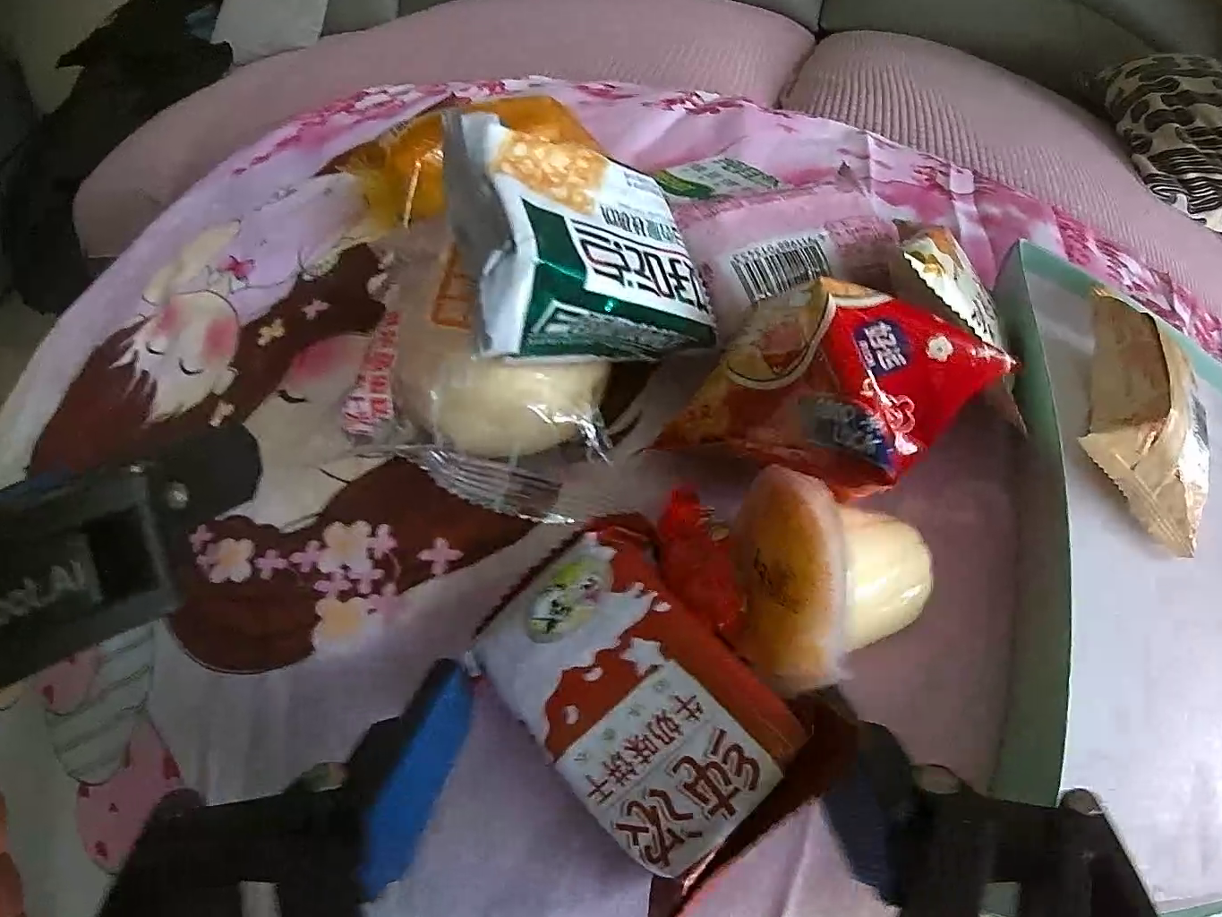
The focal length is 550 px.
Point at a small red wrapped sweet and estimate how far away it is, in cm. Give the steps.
Pixel: (696, 557)
Endpoints: (661, 577), (732, 560)
Span in the image = sqrt((732 - 661)^2 + (577 - 560)^2) = 73 px
Real span: about 1.4 cm
Depth = focal length * real span / span in the image = 550 * 1.4 / 73 = 10.5 cm
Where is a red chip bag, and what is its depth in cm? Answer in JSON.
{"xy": [866, 391], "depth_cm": 9.9}
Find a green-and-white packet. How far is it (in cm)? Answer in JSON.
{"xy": [579, 266], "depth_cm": 9.7}
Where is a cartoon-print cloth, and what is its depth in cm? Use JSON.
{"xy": [275, 535], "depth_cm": 13.9}
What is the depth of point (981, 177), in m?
0.236
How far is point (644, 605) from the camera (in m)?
0.102
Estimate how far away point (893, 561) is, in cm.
10.0
